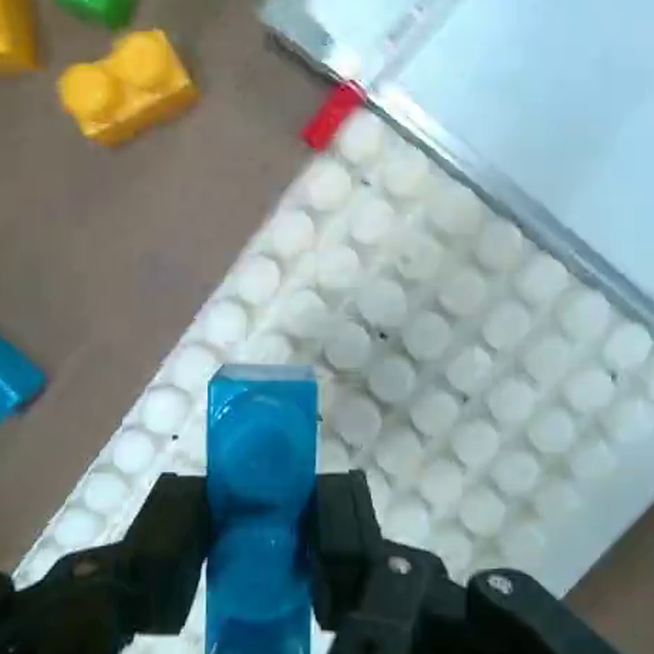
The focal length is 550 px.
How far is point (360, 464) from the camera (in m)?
0.328
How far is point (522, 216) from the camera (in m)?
0.301
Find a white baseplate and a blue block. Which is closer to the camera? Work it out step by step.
White baseplate: at (449, 404), depth ≈ 31.3 cm
Blue block: at (260, 455), depth ≈ 12.6 cm
Comparison: 12.6 < 31.3
Answer: blue block
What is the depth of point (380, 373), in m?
0.313
